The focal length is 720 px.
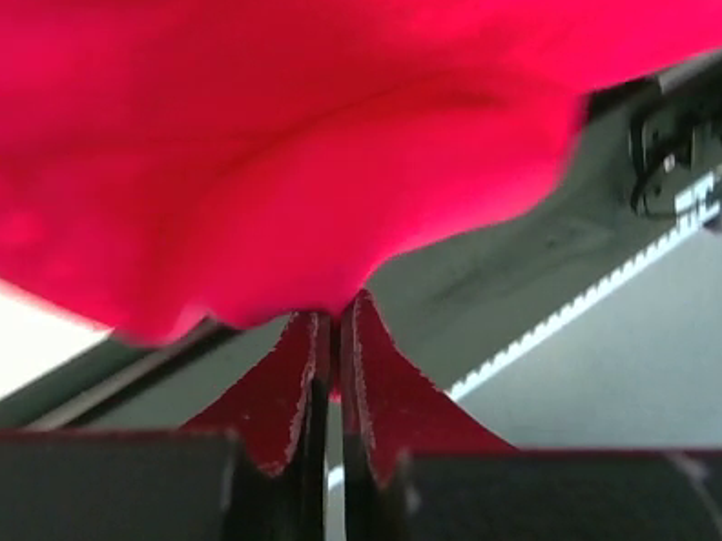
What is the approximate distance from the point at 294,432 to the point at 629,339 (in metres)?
0.48

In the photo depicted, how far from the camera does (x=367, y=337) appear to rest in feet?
0.38

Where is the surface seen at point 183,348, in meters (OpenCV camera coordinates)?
(-0.081, 0.035, 0.326)

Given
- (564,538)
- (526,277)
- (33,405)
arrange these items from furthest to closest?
(526,277) > (33,405) > (564,538)

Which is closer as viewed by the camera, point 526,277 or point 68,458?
point 68,458

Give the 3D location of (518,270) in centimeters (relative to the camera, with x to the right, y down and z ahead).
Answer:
(9.1, -0.1, 41.8)

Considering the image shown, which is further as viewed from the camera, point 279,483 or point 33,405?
point 33,405

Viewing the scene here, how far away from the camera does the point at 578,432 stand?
1.754 ft

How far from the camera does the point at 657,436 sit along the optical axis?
606 millimetres

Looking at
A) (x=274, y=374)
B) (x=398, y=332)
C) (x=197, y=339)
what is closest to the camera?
(x=274, y=374)

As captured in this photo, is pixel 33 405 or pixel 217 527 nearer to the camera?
pixel 217 527

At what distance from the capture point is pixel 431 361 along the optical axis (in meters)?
0.41

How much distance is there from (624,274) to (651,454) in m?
0.47

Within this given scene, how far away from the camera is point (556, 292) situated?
17.52 inches

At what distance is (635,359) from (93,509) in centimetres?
54.8

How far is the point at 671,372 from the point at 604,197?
21.1 cm

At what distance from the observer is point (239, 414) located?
85 mm

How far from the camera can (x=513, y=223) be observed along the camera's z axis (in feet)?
1.31

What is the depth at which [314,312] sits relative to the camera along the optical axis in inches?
5.16

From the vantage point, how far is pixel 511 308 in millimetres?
428

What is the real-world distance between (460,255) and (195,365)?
15.1 cm

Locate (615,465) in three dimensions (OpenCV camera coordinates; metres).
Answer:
(0.012, 0.009, 0.034)

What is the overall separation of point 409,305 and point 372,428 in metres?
0.30
